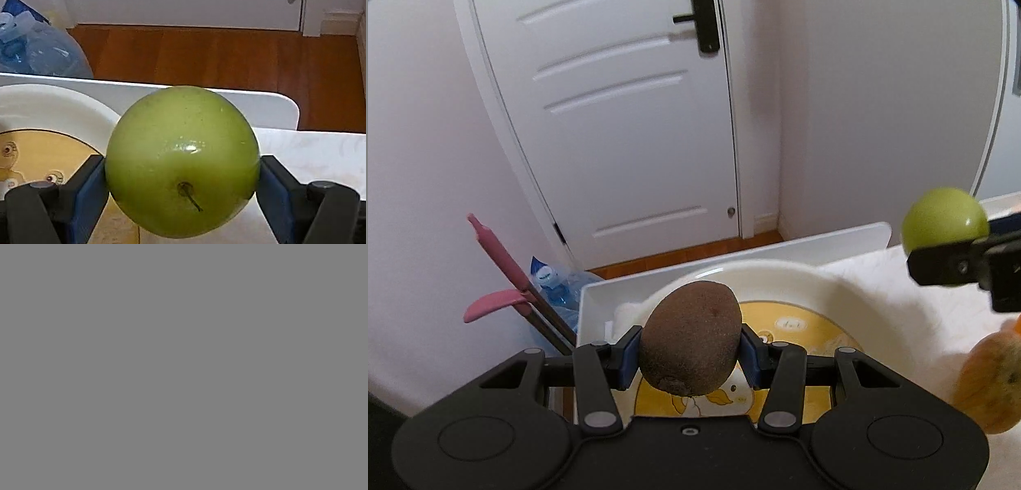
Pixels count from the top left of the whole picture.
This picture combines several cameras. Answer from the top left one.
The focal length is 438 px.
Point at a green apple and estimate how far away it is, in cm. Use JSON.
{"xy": [183, 161], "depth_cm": 11.5}
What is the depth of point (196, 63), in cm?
134.7
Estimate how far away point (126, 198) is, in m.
0.122
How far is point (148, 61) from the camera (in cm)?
137.5
